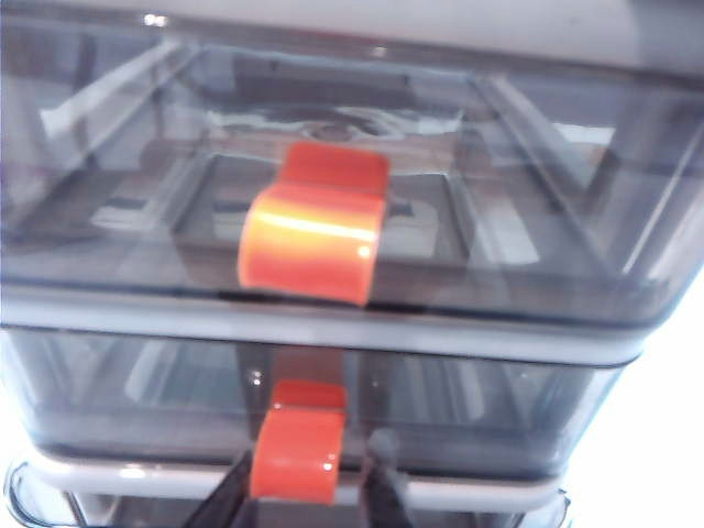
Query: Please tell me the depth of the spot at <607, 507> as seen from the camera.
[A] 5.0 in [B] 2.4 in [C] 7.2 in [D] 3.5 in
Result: [C] 7.2 in
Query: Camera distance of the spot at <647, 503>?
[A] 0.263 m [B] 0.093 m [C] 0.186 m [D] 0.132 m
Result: [C] 0.186 m
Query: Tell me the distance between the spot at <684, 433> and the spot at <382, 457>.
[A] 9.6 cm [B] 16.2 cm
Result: [B] 16.2 cm
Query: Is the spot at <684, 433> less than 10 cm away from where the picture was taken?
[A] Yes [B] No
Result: [B] No
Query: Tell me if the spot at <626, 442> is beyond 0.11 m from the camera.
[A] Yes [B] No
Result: [A] Yes
